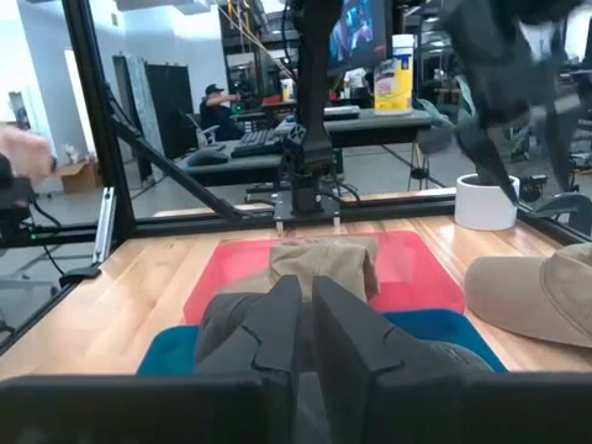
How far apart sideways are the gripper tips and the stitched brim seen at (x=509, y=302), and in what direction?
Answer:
9.3 in right
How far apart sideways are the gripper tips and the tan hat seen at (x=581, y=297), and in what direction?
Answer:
10.7 in right
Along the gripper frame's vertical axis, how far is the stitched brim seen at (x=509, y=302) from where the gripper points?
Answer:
6.4 in down
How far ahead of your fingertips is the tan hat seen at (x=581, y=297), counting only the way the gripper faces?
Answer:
roughly 8.6 in
